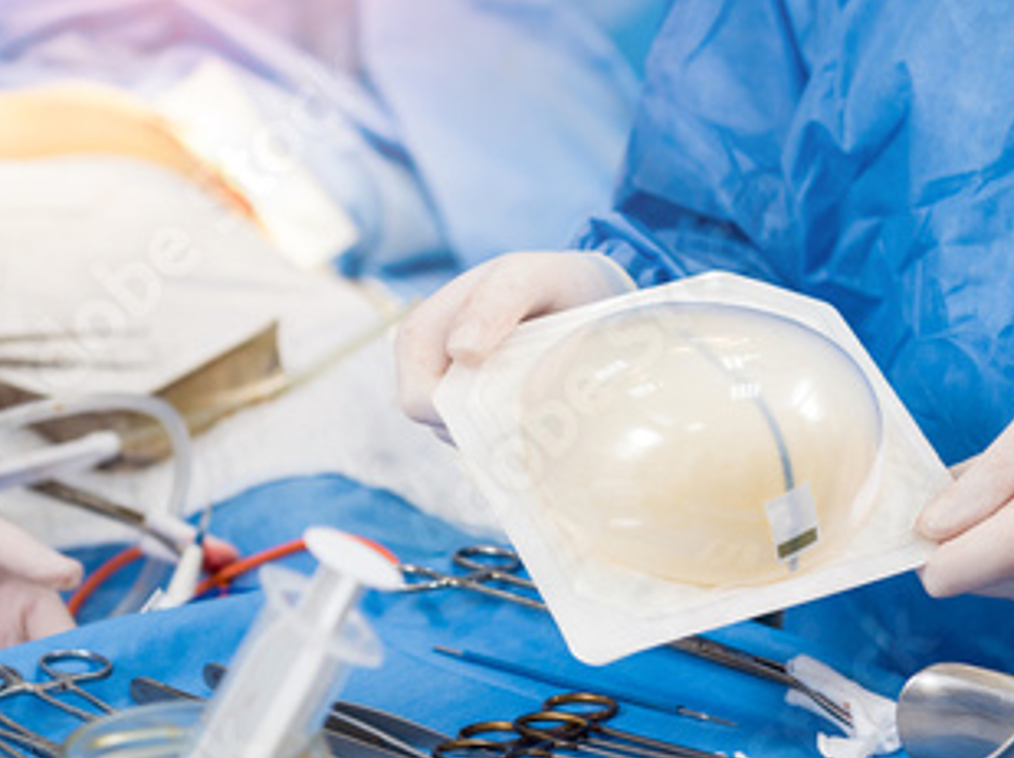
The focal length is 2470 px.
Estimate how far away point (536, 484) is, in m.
0.886
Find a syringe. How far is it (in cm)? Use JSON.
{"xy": [287, 667], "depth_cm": 66.7}
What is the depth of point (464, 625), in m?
1.001
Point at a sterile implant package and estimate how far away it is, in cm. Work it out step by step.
Location: (694, 457)
Opposite edges: (457, 444), (943, 470)
Size in the image = sqrt((943 - 457)^2 + (470 - 444)^2) = 487 px
Physical size ≈ 17.3 cm
Depth = focal length * physical size / size in the image = 2470 * 17.3 / 487 = 87.7 cm
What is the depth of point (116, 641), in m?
0.941
